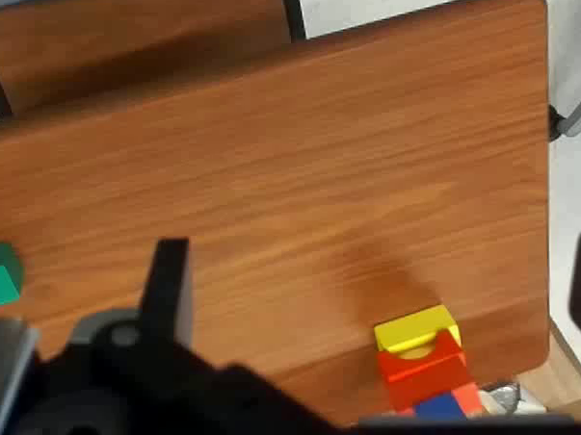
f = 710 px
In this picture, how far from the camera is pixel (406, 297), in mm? 584 millimetres, roughly.
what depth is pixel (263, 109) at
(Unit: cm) That's 46.5 centimetres.
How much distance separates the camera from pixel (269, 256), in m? It's 0.532 metres away.
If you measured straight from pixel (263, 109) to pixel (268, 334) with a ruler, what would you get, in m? ~0.199 metres
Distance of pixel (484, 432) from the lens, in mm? 94 millimetres from the camera.
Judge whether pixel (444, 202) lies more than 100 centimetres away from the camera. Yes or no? No
